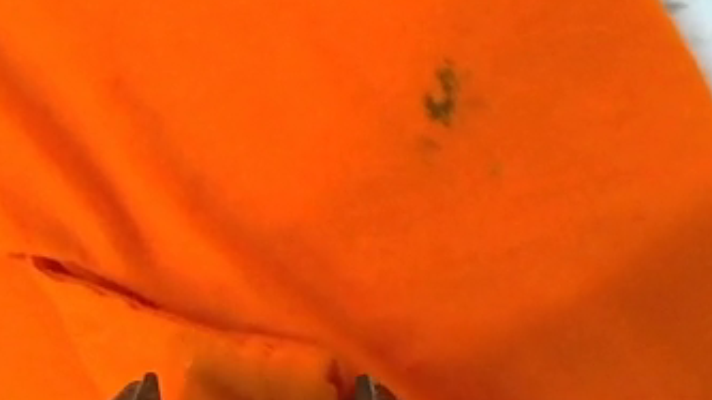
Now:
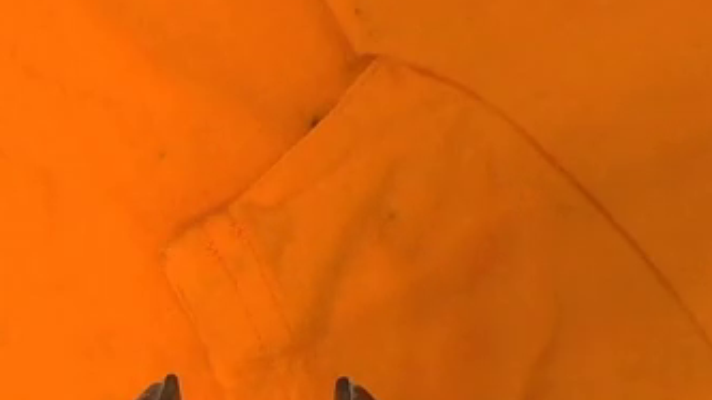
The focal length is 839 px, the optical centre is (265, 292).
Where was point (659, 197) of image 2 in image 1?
[395, 314]
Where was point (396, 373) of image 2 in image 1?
out of view
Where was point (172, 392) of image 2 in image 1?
on the gripper
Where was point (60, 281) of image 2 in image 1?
out of view
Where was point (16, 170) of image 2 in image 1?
out of view
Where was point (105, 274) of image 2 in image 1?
out of view
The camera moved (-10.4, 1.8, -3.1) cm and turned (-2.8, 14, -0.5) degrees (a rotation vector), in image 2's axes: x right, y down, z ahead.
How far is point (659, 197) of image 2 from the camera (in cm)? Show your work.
Same point in image 1: (395, 314)
Lens distortion: small
With the camera's turn undone = (395, 314) rotated by (2.8, -14, 0.5) degrees = (189, 273)
Parallax in x = 189 - 659 = -470 px
Pixels from centre = 189 - 265 = -76 px
Depth = (focal length * move right - pixels from centre * move ahead) / parallax = (839 * (-10.4) - (-76) * (-3.1)) / (-470) = (-8725.6 - 235.6) / (-470) = -8961.2 / (-470) = 19.1 cm
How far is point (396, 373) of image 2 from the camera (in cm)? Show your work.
Same point in image 1: out of view, so can't triangulate
Depth by eye: about 19.9 cm
